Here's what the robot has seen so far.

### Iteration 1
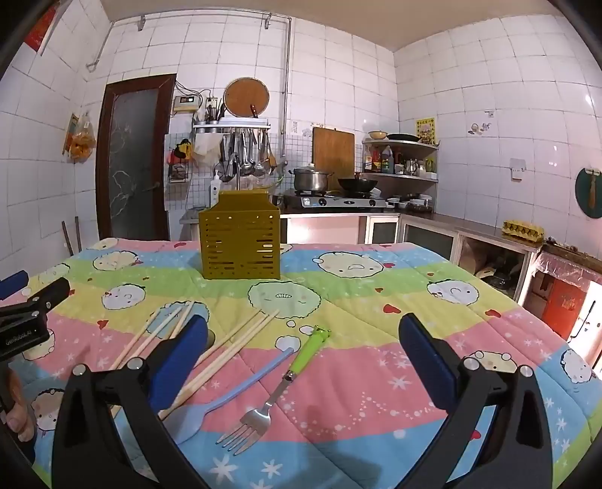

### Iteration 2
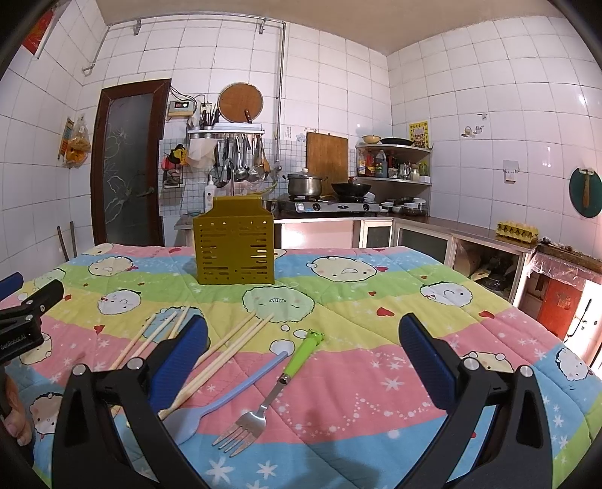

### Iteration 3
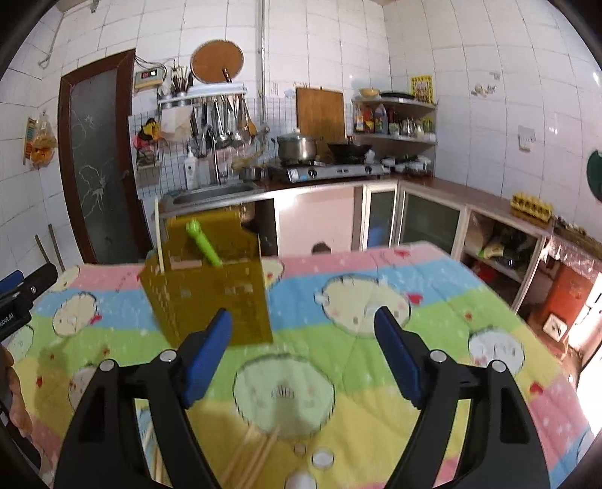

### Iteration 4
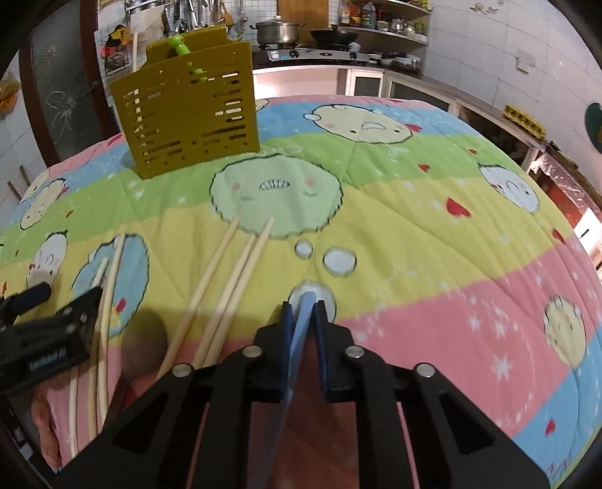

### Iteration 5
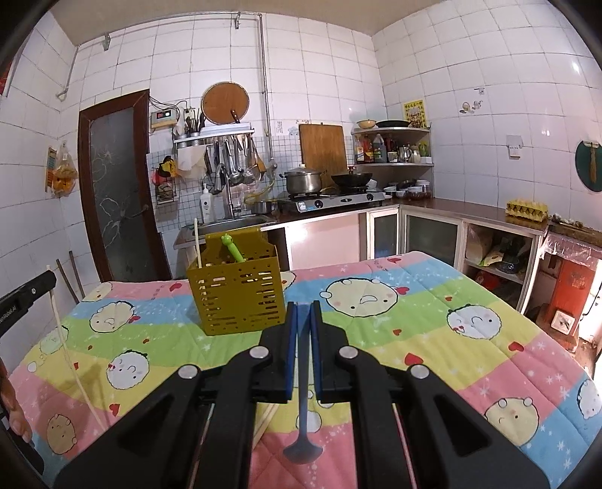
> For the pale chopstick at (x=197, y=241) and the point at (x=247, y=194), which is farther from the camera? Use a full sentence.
When the pale chopstick at (x=197, y=241) and the point at (x=247, y=194) are compared by camera distance, the farther is the point at (x=247, y=194).
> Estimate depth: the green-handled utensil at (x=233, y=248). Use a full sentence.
The green-handled utensil at (x=233, y=248) lies at roughly 39.6 centimeters from the camera.
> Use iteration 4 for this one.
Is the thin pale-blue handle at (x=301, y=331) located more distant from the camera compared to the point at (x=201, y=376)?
Yes
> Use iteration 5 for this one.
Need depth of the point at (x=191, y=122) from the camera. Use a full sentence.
Looking through the camera, the point at (x=191, y=122) is about 134.0 centimeters away.
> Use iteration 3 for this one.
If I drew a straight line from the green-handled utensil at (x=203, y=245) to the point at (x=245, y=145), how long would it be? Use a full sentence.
The direct distance between the green-handled utensil at (x=203, y=245) and the point at (x=245, y=145) works out to 137.9 centimeters.
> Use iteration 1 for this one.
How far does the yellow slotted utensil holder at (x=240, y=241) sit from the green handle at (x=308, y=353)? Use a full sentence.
Measured point to point, the green handle at (x=308, y=353) and the yellow slotted utensil holder at (x=240, y=241) are 25.1 centimeters apart.
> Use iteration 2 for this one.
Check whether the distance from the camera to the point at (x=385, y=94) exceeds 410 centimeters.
No
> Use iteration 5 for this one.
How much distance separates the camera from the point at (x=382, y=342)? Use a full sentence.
The z-distance from the camera to the point at (x=382, y=342) is 30.5 centimeters.
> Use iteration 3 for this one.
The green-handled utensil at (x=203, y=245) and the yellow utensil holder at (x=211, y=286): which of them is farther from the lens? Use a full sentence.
Of the green-handled utensil at (x=203, y=245) and the yellow utensil holder at (x=211, y=286), the more distant from the viewpoint is the green-handled utensil.
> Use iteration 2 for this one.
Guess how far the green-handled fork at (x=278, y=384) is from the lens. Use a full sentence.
From where the picture was taken, the green-handled fork at (x=278, y=384) is about 19.3 centimeters away.
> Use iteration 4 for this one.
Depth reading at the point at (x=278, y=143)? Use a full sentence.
The point at (x=278, y=143) is at a depth of 25.1 centimeters.
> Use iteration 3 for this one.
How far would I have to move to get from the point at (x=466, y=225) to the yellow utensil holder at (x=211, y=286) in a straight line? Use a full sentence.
From the point at (x=466, y=225) to the yellow utensil holder at (x=211, y=286) it is 135.7 centimeters.
